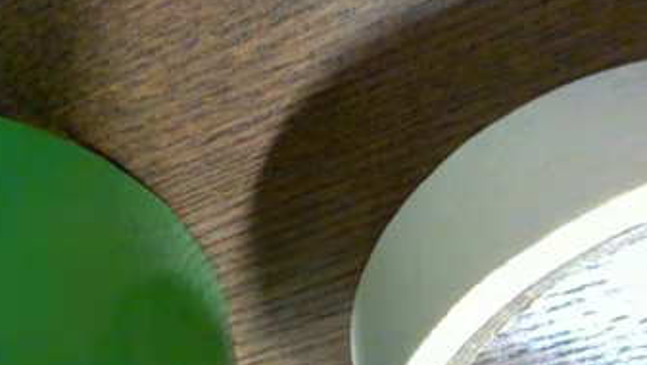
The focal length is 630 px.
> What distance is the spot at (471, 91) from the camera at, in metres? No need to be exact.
0.09 m
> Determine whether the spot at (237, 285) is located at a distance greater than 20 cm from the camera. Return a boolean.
False
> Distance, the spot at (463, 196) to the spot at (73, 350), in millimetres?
51 mm
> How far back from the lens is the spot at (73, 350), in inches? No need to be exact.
2 in
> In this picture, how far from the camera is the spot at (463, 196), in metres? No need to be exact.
0.08 m
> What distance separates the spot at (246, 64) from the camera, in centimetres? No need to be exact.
8 cm
